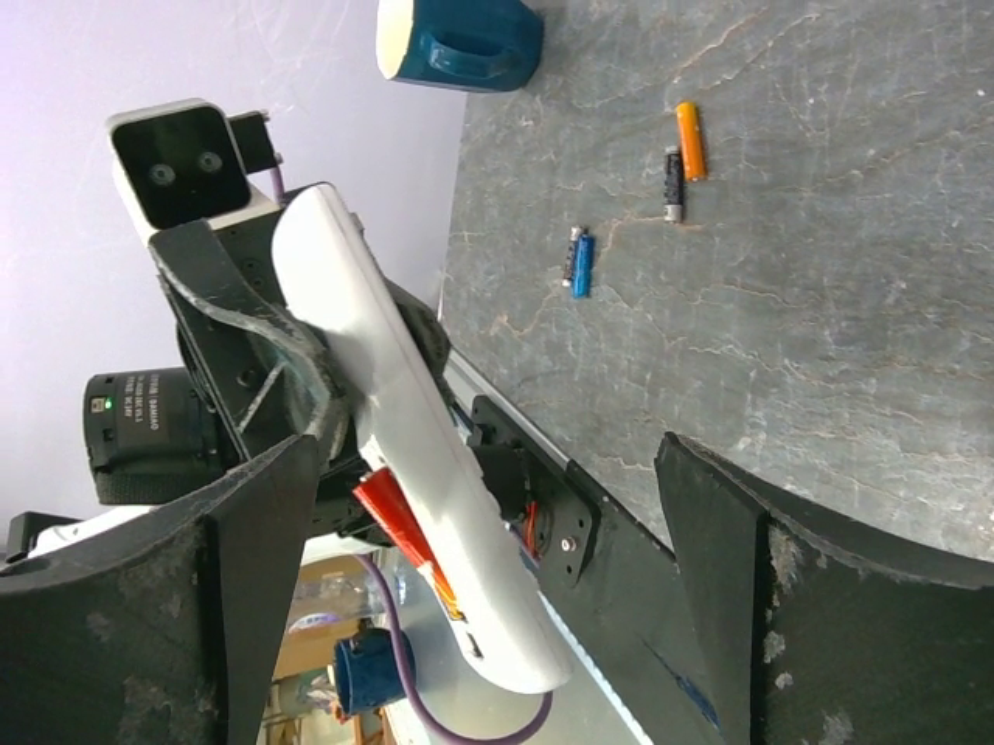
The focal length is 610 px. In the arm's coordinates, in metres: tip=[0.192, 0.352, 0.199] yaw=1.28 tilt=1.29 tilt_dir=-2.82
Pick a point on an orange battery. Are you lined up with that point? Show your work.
Orange battery: at (688, 123)
Where the gripper would land, going straight down: (485, 447)
Offset right in the image: about -0.106 m (measured parallel to the ground, though from here the point appears right of the landing spot)
Offset up in the image: about 0.157 m
Image right, in the arm's axes = (cos(yaw), sin(yaw)) = (cos(1.28), sin(1.28)) = (0.287, 0.958)
Image up, in the arm's axes = (-sin(yaw), cos(yaw)) = (-0.958, 0.287)
Move = offset right * image right + offset up * image up = -0.106 * (0.287, 0.958) + 0.157 * (-0.958, 0.287) = (-0.181, -0.056) m
Goal = tip + move = (0.192, 0.352) + (-0.181, -0.056) = (0.011, 0.296) m
Length of the move = sqrt((-0.181)^2 + (-0.056)^2) = 0.189 m
Lined up (within 0.02 m)? 0.189 >= 0.02, so no
